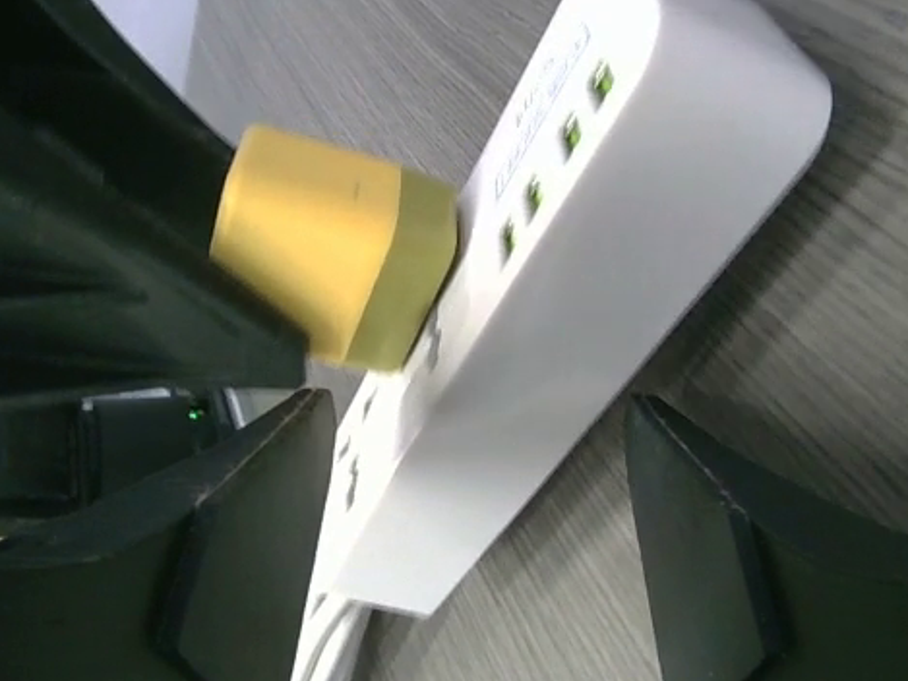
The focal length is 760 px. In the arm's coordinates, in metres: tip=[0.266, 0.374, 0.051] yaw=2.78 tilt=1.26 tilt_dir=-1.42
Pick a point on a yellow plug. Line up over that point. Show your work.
Yellow plug: pixel (343, 235)
Where the gripper would land: (476, 411)
Offset right in the picture: about -0.005 m
Offset up in the picture: about 0.033 m
Picture right, in the arm's axes = (cos(yaw), sin(yaw)) = (cos(2.78), sin(2.78)) = (-0.935, 0.354)
Picture up, in the arm's axes = (-sin(yaw), cos(yaw)) = (-0.354, -0.935)
Move = offset right * picture right + offset up * picture up = -0.005 * (-0.935, 0.354) + 0.033 * (-0.354, -0.935) = (-0.007, -0.033) m
Target = tip + move = (0.266, 0.374) + (-0.007, -0.033) = (0.259, 0.341) m
Length of the move = sqrt((-0.007)^2 + (-0.033)^2) = 0.034 m
Lined up before the move (within 0.02 m)? 0.034 >= 0.02, so no
